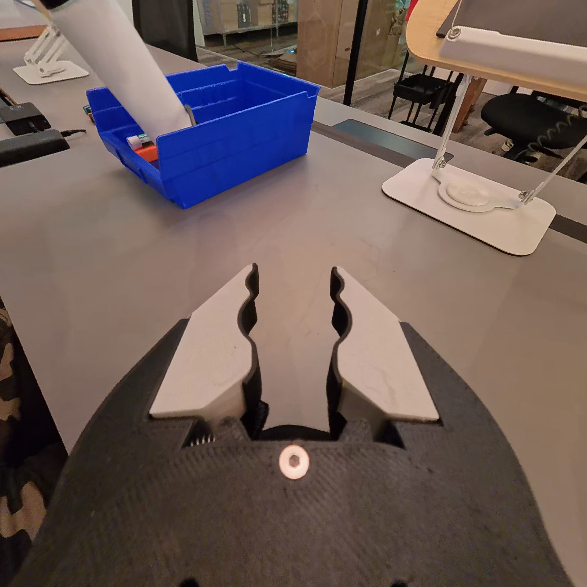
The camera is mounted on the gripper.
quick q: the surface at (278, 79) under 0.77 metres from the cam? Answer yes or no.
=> Yes.
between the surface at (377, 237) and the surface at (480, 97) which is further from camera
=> The surface at (480, 97) is further away.
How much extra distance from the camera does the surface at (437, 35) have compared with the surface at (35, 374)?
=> The surface at (437, 35) is farther by 0.072 metres.
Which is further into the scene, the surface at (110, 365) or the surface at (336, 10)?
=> The farther one is the surface at (336, 10).
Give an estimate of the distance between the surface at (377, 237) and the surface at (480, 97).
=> I get 3.815 metres.
